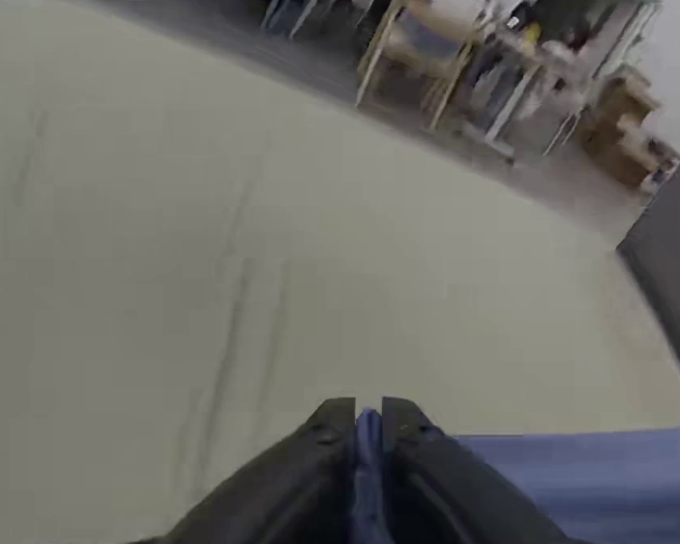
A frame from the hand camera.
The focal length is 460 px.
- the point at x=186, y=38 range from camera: 2.31 meters
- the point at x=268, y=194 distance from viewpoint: 0.74 meters
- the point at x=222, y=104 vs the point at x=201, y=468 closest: the point at x=201, y=468
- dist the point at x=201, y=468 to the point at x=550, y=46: 3.23 meters
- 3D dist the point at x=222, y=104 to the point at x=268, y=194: 0.29 meters
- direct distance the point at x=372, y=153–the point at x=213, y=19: 2.40 meters
